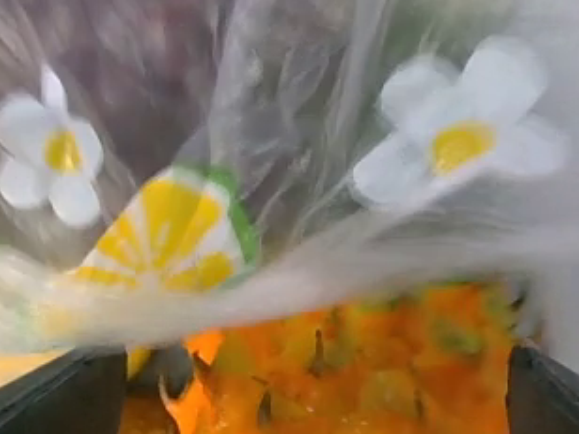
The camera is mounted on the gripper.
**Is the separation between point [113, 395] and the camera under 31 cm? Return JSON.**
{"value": true}

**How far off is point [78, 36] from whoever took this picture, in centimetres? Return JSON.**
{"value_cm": 21.9}

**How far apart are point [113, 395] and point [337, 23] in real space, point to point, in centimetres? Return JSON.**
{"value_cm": 15.1}

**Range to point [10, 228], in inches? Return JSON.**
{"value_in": 8.2}

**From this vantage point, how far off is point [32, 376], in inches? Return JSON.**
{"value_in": 4.8}

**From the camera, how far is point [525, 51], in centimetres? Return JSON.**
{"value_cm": 25.4}

